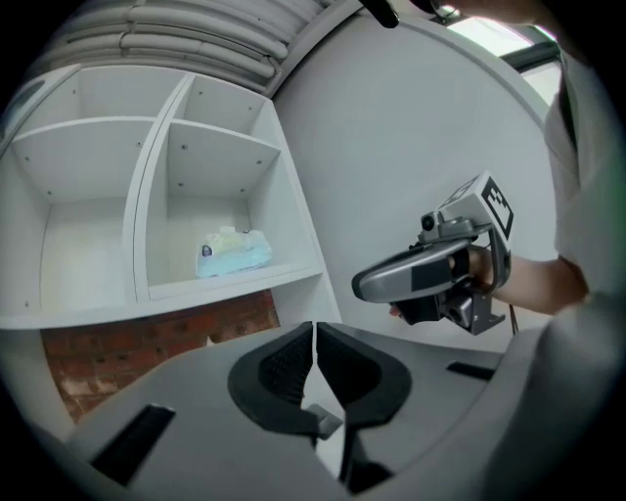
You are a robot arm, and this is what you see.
What's the depth to the pack @ (233, 255)? Answer: Maybe 227 millimeters.
More than 440 millimeters between the camera and the point at (229, 233)? Reply YES or NO. Answer: NO.
Camera-to-point at (193, 243) range? Answer: It's about 348 millimeters away.
From the point at (193, 243), how far is the pack @ (233, 255)? Answer: About 239 millimeters apart.
how far is the point at (330, 288) from the point at (396, 143) in real life Answer: Best guess: 556 millimeters.
From where this photo was taken, how far away is the point at (228, 172)? Answer: Approximately 345 millimeters.
Tell me the distance from the camera to the point at (330, 288). Answer: It's roughly 303 millimeters from the lens.
At what distance from the camera does the point at (396, 143) appear? Answer: 429 millimeters, roughly.
